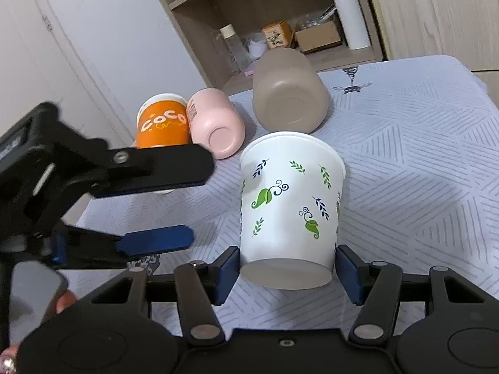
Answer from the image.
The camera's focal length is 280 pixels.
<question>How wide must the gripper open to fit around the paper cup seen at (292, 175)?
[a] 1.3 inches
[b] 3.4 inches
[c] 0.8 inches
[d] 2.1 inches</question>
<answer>[d]</answer>
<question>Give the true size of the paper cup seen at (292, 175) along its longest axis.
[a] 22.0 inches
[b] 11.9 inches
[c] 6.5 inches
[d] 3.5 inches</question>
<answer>[d]</answer>
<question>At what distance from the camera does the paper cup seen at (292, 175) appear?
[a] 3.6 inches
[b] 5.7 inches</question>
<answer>[b]</answer>
